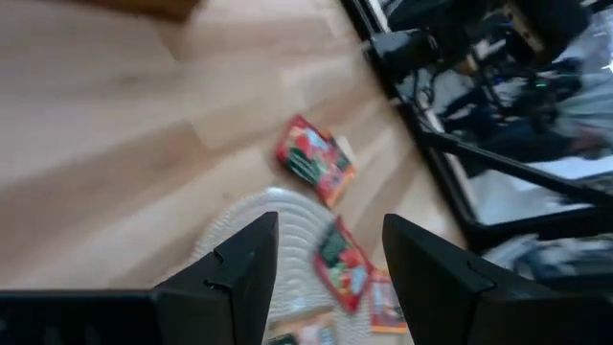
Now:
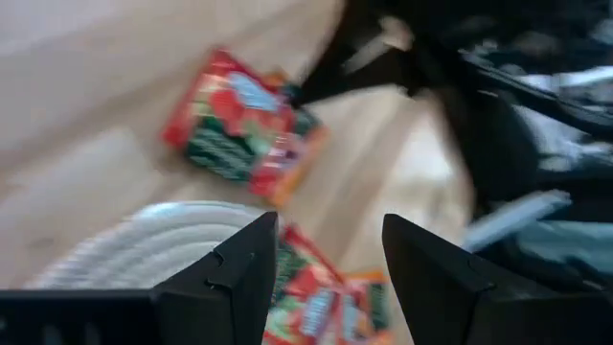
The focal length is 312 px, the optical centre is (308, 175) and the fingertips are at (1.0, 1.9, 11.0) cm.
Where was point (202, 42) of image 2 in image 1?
[291, 111]
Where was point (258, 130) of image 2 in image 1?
[320, 159]
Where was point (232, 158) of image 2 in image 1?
[308, 171]
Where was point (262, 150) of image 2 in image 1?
[322, 171]
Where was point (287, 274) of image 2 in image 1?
[339, 247]
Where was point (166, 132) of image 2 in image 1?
[276, 152]
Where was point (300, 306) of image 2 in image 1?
[348, 271]
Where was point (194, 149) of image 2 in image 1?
[291, 162]
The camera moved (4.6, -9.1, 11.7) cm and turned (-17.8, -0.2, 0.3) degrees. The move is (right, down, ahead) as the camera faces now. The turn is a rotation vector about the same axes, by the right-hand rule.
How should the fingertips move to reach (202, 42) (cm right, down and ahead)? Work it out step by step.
Match in image 1: (291, 111)
Lens distortion: small
Corrected for the turn = (291, 111) rotated by (17.8, 0.2, -0.3) degrees = (289, -1)
Disparity in x = 289 - 202 = 87 px
Pixels from centre = 289 - 308 = -19 px
Depth = (focal length * move right - pixels from centre * move ahead) / disparity = (312 * 4.6 - (-19) * 11.7) / 87 = (1435.2 - (-222.3)) / 87 = 1657.5 / 87 = 19.1 cm
Right of the camera = (x - centre x) * depth / focal length = (202 - 308) * 19.1 / 312 = -6.5 cm
Down from the camera = (y - centre y) * depth / focal length = (42 - 175) * 19.1 / 312 = -8.1 cm
From the fingertips = (right, down, depth) - fingertips = (-6.5, -8.1, 19.1) - (1.0, 1.9, 11.0) = (-7.5, -10.0, 8.1) cm
Would closing now pinch that exact spot? no
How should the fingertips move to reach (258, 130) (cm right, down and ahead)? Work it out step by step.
Match in image 1: (320, 159)
Lens distortion: small
Corrected for the turn = (320, 159) rotated by (17.8, 0.2, -0.3) degrees = (322, 57)
Disparity in y = 57 - 130 = -73 px
Pixels from centre = 57 - 175 = -118 px
Depth = (focal length * move down - pixels from centre * move ahead) / disparity = (312 * (-9.1) - (-118) * 11.7) / (-73) = (-2839.2 - (-1380.6)) / (-73) = -1458.6 / (-73) = 20.0 cm
Right of the camera = (x - centre x) * depth / focal length = (258 - 308) * 20.0 / 312 = -3.2 cm
Down from the camera = (y - centre y) * depth / focal length = (130 - 175) * 20.0 / 312 = -2.9 cm
From the fingertips = (right, down, depth) - fingertips = (-3.2, -2.9, 20.0) - (1.0, 1.9, 11.0) = (-4.2, -4.8, 9.0) cm
Would closing now pinch that exact spot? no
